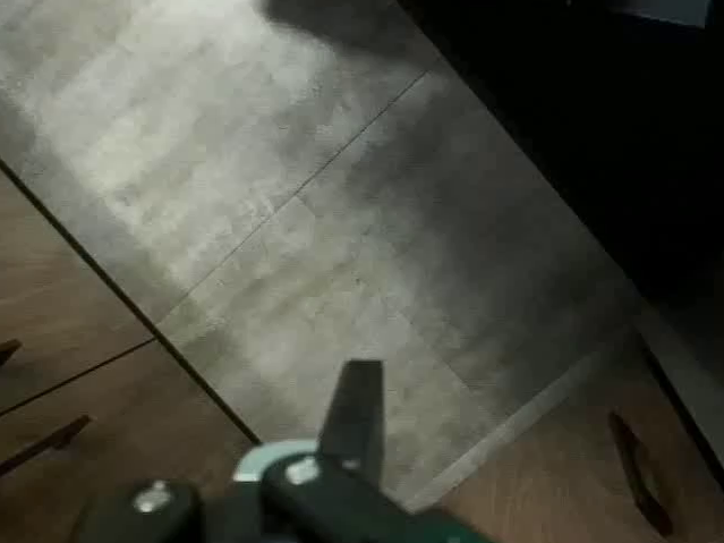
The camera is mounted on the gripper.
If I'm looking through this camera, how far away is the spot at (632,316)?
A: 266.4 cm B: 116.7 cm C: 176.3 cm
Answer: B
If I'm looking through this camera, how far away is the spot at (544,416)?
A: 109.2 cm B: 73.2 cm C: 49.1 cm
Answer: A
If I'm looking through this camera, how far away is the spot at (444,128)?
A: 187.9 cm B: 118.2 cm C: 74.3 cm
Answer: B
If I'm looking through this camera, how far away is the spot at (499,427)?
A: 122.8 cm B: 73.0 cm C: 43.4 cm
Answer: A
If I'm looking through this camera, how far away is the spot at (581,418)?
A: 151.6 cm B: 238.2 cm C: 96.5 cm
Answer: C
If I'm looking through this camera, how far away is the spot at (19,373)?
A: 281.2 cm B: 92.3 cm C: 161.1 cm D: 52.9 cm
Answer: B
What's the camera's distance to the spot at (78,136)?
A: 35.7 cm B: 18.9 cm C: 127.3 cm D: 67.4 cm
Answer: C
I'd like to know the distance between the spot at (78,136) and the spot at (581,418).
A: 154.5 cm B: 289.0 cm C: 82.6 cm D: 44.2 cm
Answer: C
